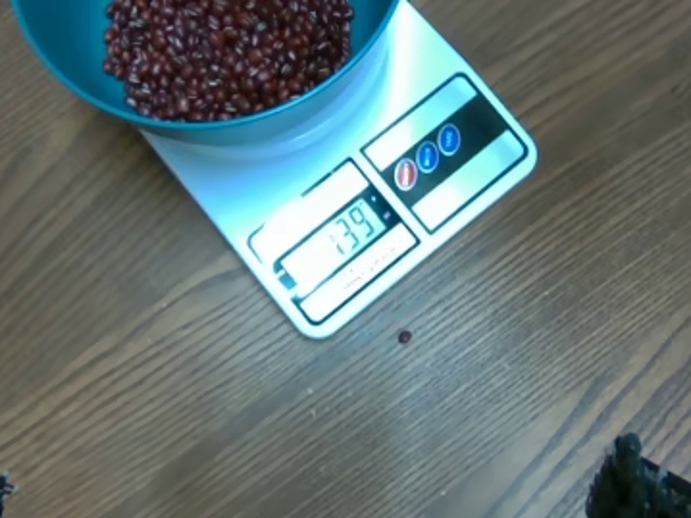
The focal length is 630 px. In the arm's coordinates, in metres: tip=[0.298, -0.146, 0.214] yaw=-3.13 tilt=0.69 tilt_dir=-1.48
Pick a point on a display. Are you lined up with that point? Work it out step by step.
Display: pixel (351, 230)
Going straight down, the gripper lands at: (329, 429)
Error right in the picture ≈ 0.010 m
Error up in the picture ≈ 0.096 m
Picture right, in the arm's axes = (cos(yaw), sin(yaw)) = (cos(-3.13), sin(-3.13)) = (-1.000, -0.012)
Picture up, in the arm's axes = (-sin(yaw), cos(yaw)) = (0.012, -1.000)
Move = error right * picture right + error up * picture up = 0.010 * (-1.000, -0.012) + 0.096 * (0.012, -1.000) = (-0.009, -0.096) m
Goal = tip + move = (0.298, -0.146) + (-0.009, -0.096) = (0.289, -0.242) m
Length of the move = sqrt((-0.009)^2 + (-0.096)^2) = 0.096 m
Lined up (within 0.02 m)? 0.096 >= 0.02, so no
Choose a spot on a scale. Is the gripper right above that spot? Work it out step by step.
Scale: pixel (247, 201)
Going straight down, the gripper lands at: (329, 429)
Error right in the picture ≈ -0.041 m
Error up in the picture ≈ 0.109 m
Picture right, in the arm's axes = (cos(yaw), sin(yaw)) = (cos(-3.13), sin(-3.13)) = (-1.000, -0.012)
Picture up, in the arm's axes = (-sin(yaw), cos(yaw)) = (0.012, -1.000)
Move = error right * picture right + error up * picture up = -0.041 * (-1.000, -0.012) + 0.109 * (0.012, -1.000) = (0.042, -0.109) m
Goal = tip + move = (0.298, -0.146) + (0.042, -0.109) = (0.340, -0.255) m
Length of the move = sqrt(0.042^2 + (-0.109)^2) = 0.117 m
Lined up (within 0.02 m)? 0.117 >= 0.02, so no
